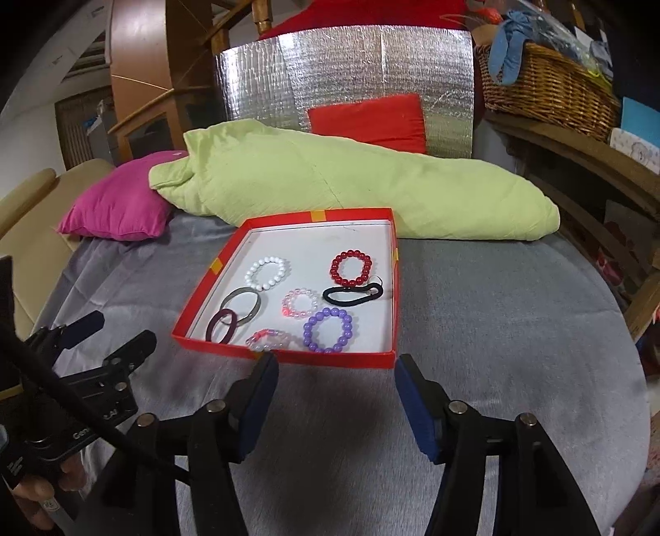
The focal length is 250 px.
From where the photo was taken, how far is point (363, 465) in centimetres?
16.8

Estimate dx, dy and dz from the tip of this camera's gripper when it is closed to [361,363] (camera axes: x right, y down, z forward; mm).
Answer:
(23, 30, 99)

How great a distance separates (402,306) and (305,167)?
0.280 m

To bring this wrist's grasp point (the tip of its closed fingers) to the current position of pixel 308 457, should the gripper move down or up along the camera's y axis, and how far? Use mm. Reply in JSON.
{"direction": "down", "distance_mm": 101}

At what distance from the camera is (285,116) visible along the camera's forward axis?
80.9 centimetres

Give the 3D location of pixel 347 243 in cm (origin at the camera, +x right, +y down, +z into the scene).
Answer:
(1.9, -7.1, 37.8)

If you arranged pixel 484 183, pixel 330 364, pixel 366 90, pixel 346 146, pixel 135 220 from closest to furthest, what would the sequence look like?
pixel 330 364 < pixel 484 183 < pixel 346 146 < pixel 135 220 < pixel 366 90

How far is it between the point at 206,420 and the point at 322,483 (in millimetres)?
147

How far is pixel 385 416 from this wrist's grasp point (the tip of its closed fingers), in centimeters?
10.8

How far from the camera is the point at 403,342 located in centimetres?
25.4

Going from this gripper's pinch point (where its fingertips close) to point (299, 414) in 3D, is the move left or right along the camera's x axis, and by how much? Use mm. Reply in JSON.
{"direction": "left", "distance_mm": 33}

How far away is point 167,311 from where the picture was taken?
1.085ft

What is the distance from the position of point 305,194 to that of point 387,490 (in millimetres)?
418

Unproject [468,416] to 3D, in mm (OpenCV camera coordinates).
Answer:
(45, 43, 70)

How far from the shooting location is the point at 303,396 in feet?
0.726

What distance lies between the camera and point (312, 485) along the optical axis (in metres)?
0.158

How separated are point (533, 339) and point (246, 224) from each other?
0.488 m

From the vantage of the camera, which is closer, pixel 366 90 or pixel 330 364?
pixel 330 364

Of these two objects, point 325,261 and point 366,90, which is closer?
point 325,261

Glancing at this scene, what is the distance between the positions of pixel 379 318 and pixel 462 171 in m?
0.330

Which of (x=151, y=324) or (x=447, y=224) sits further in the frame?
(x=447, y=224)

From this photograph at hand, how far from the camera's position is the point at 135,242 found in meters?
0.530

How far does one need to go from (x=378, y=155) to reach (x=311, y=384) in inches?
15.07

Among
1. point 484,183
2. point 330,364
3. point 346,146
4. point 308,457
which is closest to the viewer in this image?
point 308,457

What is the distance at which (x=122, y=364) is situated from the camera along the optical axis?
0.117 m

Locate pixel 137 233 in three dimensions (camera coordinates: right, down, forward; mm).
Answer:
(-471, -138, 462)

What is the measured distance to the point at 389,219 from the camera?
39.8 cm
